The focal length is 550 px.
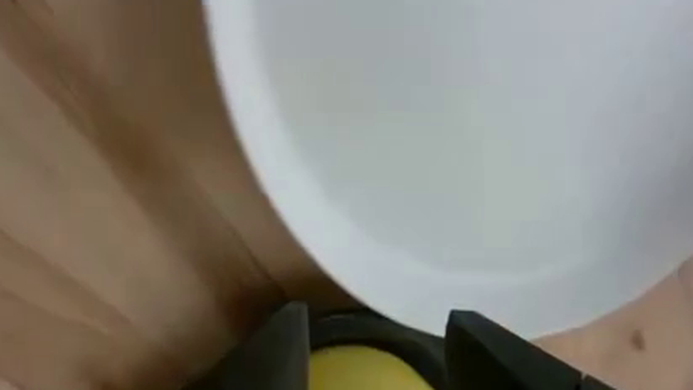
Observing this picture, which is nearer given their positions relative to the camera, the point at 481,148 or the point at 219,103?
the point at 219,103

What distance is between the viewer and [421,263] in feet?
0.750

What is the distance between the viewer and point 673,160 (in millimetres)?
270

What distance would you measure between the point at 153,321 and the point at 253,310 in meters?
0.038

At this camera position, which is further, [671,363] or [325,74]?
[671,363]

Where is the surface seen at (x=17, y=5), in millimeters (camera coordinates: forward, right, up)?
(154, -93, 53)

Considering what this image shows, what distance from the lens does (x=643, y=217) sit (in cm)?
25.9

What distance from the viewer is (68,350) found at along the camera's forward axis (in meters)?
0.191

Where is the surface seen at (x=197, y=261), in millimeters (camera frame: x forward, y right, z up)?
(199, -55, -25)

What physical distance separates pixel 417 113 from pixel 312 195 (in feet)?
0.193

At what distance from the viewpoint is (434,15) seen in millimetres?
212

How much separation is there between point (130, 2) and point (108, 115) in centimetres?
3.4

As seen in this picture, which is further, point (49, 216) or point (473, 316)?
point (49, 216)

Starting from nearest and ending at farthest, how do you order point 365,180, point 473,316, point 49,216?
point 473,316, point 49,216, point 365,180

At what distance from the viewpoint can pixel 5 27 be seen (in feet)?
0.503

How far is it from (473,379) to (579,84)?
0.197 m

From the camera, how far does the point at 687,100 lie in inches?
10.80

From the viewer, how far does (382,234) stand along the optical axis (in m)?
0.228

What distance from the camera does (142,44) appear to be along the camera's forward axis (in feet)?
0.549

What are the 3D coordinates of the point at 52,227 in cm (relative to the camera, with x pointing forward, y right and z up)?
(17.4, -9.6, -1.1)

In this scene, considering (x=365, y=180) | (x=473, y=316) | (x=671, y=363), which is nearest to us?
(x=473, y=316)

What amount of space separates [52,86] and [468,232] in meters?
0.173

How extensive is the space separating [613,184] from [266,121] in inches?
6.97
